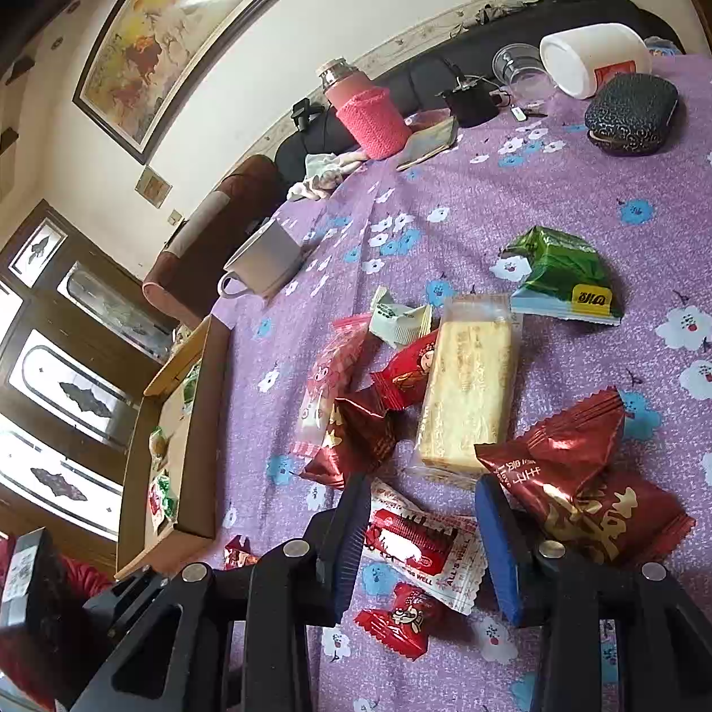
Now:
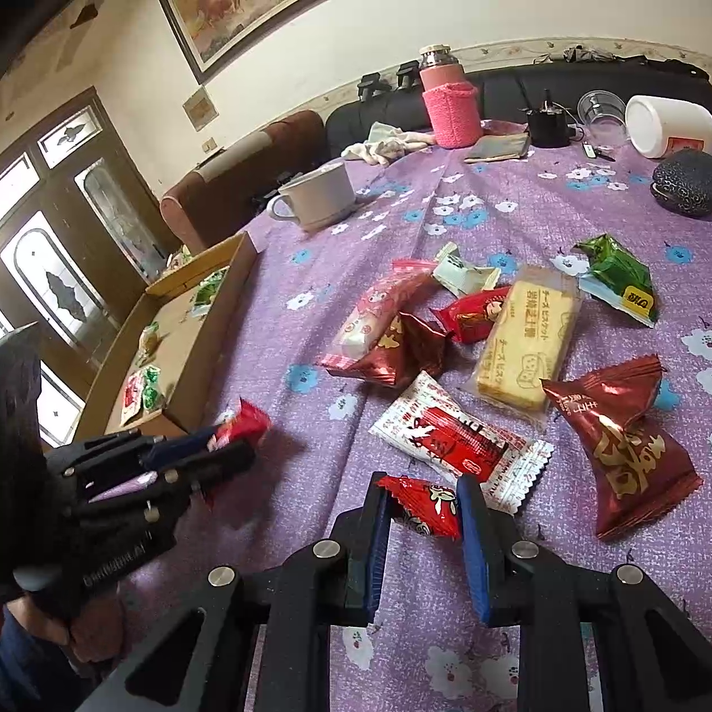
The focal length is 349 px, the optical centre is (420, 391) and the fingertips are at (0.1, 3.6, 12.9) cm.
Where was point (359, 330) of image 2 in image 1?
[313, 415]
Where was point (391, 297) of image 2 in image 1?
[334, 370]
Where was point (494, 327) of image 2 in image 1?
[427, 388]
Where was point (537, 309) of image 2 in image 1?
[469, 354]
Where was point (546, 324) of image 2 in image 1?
[482, 370]
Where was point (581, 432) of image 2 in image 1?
[526, 505]
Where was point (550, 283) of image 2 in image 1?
[480, 314]
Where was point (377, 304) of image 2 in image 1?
[322, 383]
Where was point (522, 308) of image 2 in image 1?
[453, 358]
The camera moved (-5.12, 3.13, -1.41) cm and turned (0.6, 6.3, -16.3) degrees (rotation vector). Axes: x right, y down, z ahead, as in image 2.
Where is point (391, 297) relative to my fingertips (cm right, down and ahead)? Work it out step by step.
Match in image 1: (334, 370)
Lens distortion: small
Without the rotation = (334, 370) rotated by (-0.6, -6.3, 16.3) degrees = (302, 343)
Shift in x = 302 - 391 = -89 px
Pixels from centre = 302 - 420 = -118 px
Depth = (focal length * move right - pixels from centre * move ahead) / shift = (349 * (-5.12) - (-118) * (-1.41)) / (-89) = (-1786.88 - 166.38) / (-89) = -1953.26 / (-89) = 21.9 cm
Right of the camera: about -1.9 cm
Down from the camera: about -6.1 cm
From the fingertips = (right, down, depth) - fingertips = (-1.9, -6.1, 21.9) - (0.1, 3.6, 12.9) = (-2.0, -9.7, 9.0) cm
Between the fingers? no
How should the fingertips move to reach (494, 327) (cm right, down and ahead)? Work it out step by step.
Match in image 1: (427, 388)
Lens distortion: small
Without the rotation = (427, 388) rotated by (-0.6, -6.3, 16.3) degrees = (389, 388)
Shift in x = 389 - 494 = -105 px
Pixels from centre = 389 - 420 = -31 px
Depth = (focal length * move right - pixels from centre * move ahead) / shift = (349 * (-5.12) - (-31) * (-1.41)) / (-105) = (-1786.88 - 43.71) / (-105) = -1830.59 / (-105) = 17.4 cm
Right of the camera: about 3.8 cm
Down from the camera: about -3.3 cm
From the fingertips = (right, down, depth) - fingertips = (3.8, -3.3, 17.4) - (0.1, 3.6, 12.9) = (3.7, -6.9, 4.5) cm
Between the fingers? no
